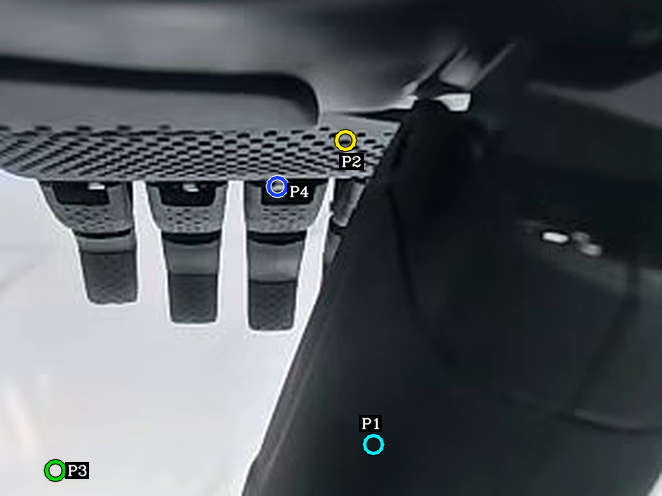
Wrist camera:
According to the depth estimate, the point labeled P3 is 0.818 m from the camera.
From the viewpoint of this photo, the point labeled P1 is 0.068 m away.
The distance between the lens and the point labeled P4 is 0.135 m.
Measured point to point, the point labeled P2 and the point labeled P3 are 0.868 m apart.
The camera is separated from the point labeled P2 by 0.097 m.
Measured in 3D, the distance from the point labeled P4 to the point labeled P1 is 0.076 m.
